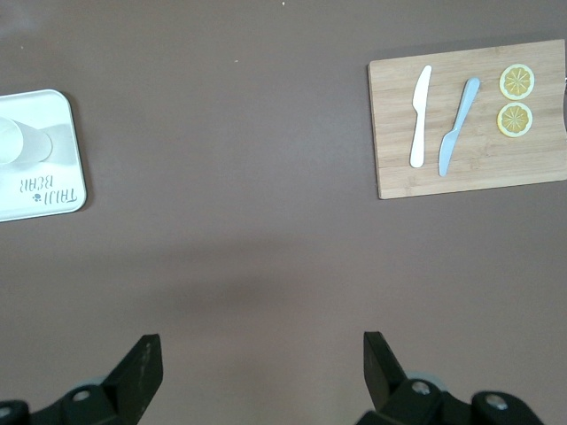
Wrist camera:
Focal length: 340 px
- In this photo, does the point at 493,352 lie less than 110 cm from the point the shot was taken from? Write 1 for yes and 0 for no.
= 1
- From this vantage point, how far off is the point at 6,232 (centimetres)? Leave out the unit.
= 63.9
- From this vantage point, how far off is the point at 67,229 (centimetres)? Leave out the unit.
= 63.6
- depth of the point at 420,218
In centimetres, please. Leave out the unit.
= 61.9
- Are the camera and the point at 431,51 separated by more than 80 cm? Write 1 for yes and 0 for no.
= 0
